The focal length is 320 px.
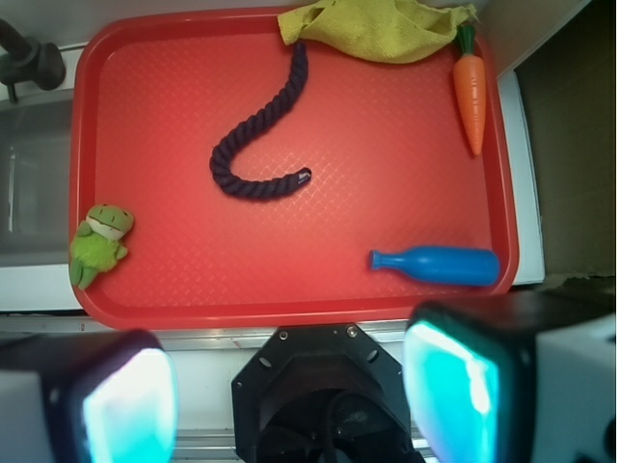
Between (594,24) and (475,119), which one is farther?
(475,119)

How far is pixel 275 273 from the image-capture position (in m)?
0.296

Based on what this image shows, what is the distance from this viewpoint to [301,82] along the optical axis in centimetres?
30.5

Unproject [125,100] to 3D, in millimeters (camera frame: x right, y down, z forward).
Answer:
(-167, -135, 308)

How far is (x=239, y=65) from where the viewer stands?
313 mm

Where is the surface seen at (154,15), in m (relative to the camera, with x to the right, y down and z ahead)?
(-0.142, -0.225, 0.307)

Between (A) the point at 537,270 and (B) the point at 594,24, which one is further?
(A) the point at 537,270

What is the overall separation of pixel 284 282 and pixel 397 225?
0.121 m

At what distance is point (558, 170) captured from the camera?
0.290m

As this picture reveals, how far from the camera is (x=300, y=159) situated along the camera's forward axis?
30.6 centimetres

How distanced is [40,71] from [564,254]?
0.557 metres

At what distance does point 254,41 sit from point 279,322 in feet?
0.912

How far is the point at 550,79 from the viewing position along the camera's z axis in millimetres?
281

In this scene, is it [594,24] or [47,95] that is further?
[47,95]

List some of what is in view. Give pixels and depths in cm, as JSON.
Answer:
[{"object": "green animal", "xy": [99, 242], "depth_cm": 26.7}, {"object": "red tray", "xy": [387, 288], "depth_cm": 30.0}]

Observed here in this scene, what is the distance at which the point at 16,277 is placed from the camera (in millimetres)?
295

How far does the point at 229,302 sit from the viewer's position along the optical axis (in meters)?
0.293

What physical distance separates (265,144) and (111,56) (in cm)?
19.0
